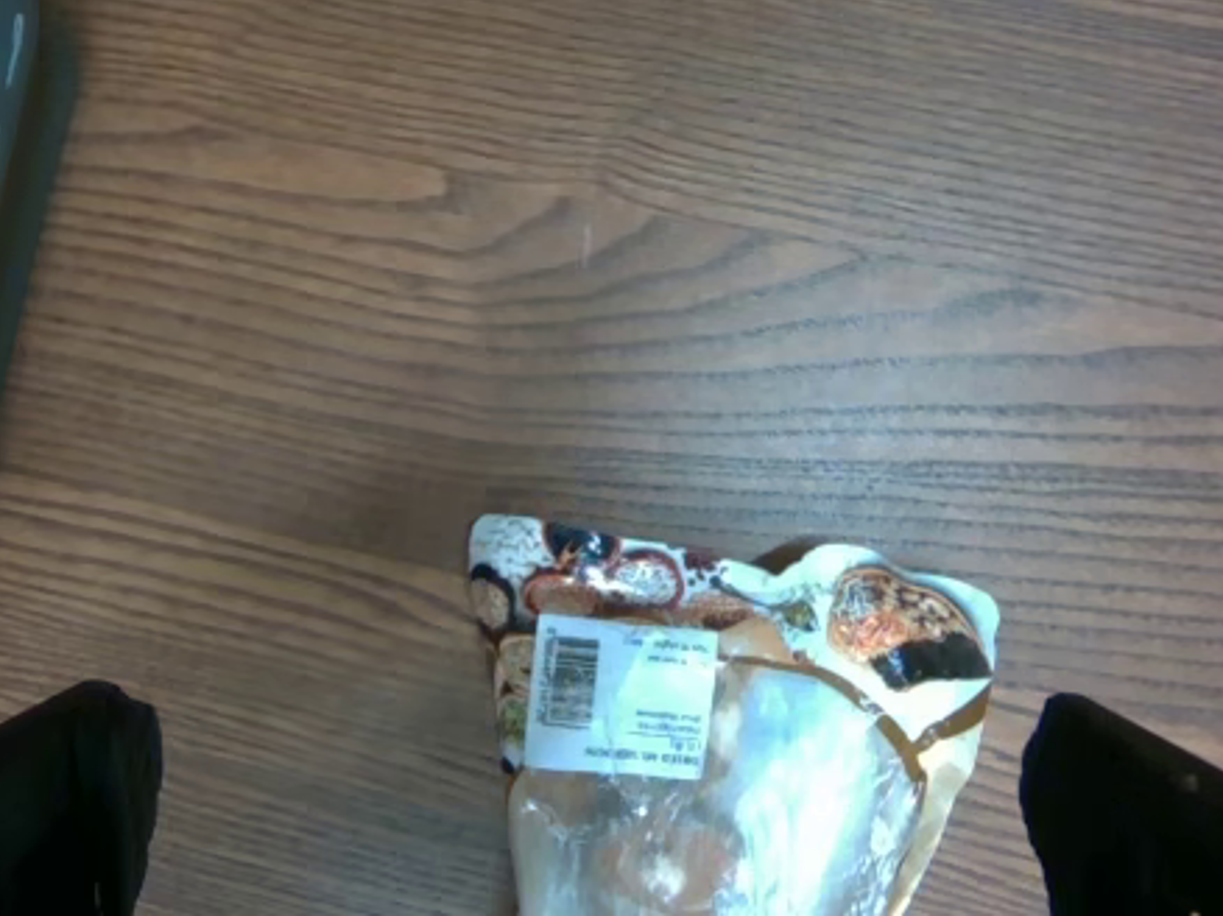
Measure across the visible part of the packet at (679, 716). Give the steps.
Actual size ≈ 13.1 cm
Opposite edges: (498, 716), (981, 716)
Size in the image = 981 - 498 = 483 px
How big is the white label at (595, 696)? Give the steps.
Actual size ≈ 4.9 cm
Opposite edges: (530, 690), (711, 709)
Size in the image = √((711 - 530)² + (709 - 690)²) = 182 px
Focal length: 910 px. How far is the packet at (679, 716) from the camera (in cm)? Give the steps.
Depth = focal length · actual size / size in the image = 910 · 13.1 / 483 = 24.7 cm
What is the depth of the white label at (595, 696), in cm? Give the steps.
Depth = focal length · actual size / size in the image = 910 · 4.9 / 182 = 24.5 cm
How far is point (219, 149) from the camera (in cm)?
29.1
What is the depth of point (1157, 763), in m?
0.076
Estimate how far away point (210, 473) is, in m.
0.284
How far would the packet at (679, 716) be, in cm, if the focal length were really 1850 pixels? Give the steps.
Depth = focal length · actual size / size in the image = 1850 · 13.1 / 483 = 50.2 cm
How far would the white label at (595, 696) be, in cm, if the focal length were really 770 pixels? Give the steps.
Depth = focal length · actual size / size in the image = 770 · 4.9 / 182 = 20.7 cm
